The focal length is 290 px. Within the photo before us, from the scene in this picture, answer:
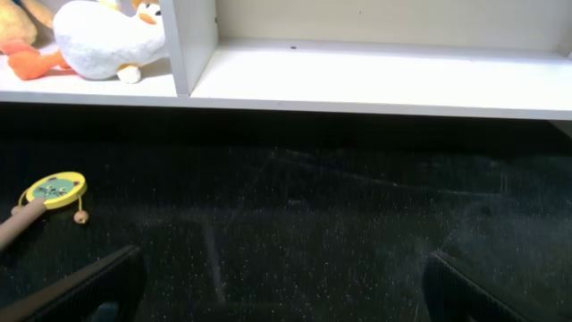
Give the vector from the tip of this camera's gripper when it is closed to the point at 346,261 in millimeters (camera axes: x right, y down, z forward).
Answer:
(54, 55, 156)

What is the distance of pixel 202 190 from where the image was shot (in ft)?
1.045

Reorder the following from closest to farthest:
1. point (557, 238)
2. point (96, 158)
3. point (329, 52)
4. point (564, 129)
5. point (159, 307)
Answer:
1. point (159, 307)
2. point (557, 238)
3. point (96, 158)
4. point (329, 52)
5. point (564, 129)

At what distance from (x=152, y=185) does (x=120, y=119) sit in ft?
0.550

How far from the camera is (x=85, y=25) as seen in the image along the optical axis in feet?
0.907

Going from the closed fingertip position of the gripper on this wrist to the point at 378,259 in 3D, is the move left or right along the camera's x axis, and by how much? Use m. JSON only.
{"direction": "right", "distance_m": 0.082}

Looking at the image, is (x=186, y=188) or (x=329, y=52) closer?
(x=186, y=188)

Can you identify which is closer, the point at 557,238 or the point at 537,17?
the point at 557,238

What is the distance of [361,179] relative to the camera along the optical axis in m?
0.341

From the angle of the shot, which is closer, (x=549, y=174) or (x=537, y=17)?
(x=549, y=174)

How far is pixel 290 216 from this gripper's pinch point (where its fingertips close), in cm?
19.6

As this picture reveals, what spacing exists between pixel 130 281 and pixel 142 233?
203 millimetres

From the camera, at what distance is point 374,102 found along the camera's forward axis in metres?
0.295

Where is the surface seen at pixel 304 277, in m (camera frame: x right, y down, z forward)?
(0.016, 0.094, 0.242)

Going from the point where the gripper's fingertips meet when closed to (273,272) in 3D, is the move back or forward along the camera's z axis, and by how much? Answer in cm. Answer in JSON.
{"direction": "forward", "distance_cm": 14.5}

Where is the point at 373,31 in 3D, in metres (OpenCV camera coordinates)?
(0.132, -0.197, 0.435)

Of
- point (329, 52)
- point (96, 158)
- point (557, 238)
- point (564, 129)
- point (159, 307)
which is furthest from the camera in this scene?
point (564, 129)

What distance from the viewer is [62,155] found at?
35.8cm

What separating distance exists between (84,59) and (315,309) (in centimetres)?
31.7

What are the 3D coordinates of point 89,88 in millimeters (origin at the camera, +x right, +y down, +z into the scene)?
(-201, -78, 300)

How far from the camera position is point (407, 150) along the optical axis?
38.7cm

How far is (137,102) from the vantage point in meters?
0.295

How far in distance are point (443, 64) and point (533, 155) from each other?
170 millimetres

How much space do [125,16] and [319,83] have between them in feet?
0.681

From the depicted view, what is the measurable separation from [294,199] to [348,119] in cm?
19.2

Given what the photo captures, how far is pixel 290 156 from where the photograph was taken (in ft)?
1.211

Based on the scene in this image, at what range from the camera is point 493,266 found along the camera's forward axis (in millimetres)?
255
